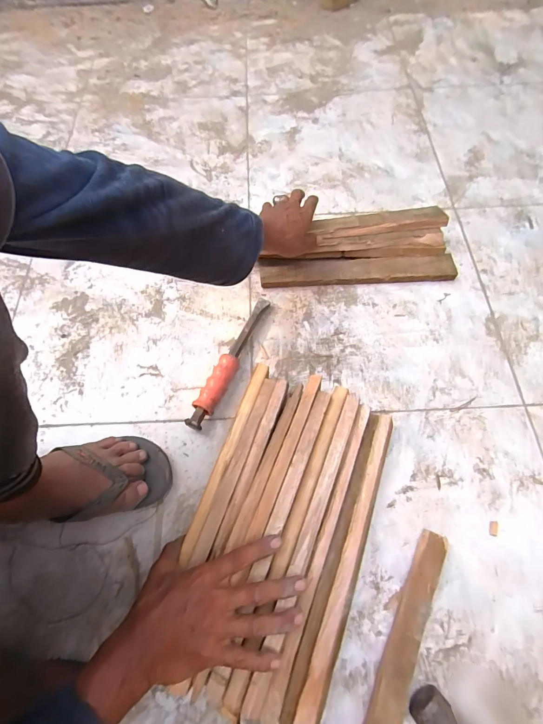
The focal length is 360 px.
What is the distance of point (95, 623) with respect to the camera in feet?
1.405

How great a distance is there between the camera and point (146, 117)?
0.867 meters

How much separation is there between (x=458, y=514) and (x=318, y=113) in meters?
0.880

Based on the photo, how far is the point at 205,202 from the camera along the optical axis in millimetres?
358

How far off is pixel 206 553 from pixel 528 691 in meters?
0.385

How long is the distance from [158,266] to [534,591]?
566mm

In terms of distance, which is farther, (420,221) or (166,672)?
(420,221)

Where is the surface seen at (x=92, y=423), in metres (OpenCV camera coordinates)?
(-0.265, 0.090, 0.537)

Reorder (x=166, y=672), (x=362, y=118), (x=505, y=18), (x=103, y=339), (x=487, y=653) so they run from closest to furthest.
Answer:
1. (x=166, y=672)
2. (x=487, y=653)
3. (x=103, y=339)
4. (x=362, y=118)
5. (x=505, y=18)

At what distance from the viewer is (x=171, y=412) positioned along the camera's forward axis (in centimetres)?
53.7

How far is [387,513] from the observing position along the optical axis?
0.474 m

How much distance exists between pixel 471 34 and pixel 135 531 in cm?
143.2

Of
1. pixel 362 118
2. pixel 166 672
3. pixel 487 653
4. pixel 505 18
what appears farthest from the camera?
pixel 505 18

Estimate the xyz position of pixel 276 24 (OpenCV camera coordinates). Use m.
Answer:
(0.014, -0.963, 1.036)

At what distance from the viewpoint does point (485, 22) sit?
102.8 centimetres

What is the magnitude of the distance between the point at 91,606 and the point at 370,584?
1.105 feet

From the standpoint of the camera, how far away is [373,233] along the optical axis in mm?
614

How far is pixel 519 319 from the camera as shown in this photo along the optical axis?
596 millimetres

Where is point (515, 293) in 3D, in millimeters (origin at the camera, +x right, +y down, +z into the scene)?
(414, -116, 617)

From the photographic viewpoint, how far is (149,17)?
1068 millimetres

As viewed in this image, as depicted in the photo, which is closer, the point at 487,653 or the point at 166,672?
the point at 166,672

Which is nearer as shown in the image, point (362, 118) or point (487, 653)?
point (487, 653)

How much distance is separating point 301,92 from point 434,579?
1017 mm
